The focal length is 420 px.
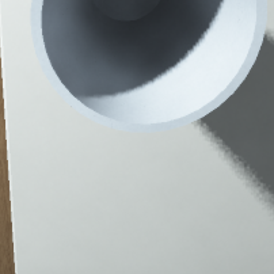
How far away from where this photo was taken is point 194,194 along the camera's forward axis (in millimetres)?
283

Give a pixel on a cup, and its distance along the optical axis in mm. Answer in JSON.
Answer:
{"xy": [148, 11], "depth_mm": 224}

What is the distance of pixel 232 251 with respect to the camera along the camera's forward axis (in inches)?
12.13

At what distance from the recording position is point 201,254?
0.307 meters

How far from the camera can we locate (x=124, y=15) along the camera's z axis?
0.223m
